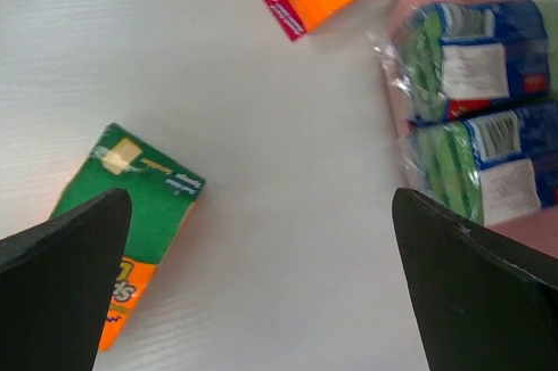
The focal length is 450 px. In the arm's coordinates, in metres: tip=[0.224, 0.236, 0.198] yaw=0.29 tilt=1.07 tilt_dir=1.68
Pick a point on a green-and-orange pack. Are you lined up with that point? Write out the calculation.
Green-and-orange pack: at (163, 188)
Spot straight below the gripper: (194, 207)
Gap right in the image ~ -0.018 m
Gap up in the image ~ 0.012 m
Image right, in the arm's axes = (cos(yaw), sin(yaw)) = (cos(0.29), sin(0.29)) = (0.958, 0.286)
Image up, in the arm's axes = (-sin(yaw), cos(yaw)) = (-0.286, 0.958)
Move = gap right * image right + gap up * image up = -0.018 * (0.958, 0.286) + 0.012 * (-0.286, 0.958) = (-0.021, 0.006) m
New position = tip + move = (0.224, 0.236) + (-0.021, 0.006) = (0.203, 0.242) m
Distance to move = sqrt((-0.021)**2 + 0.006**2) = 0.022 m
Lined up (within 0.02 m)? 0.022 >= 0.02, so no
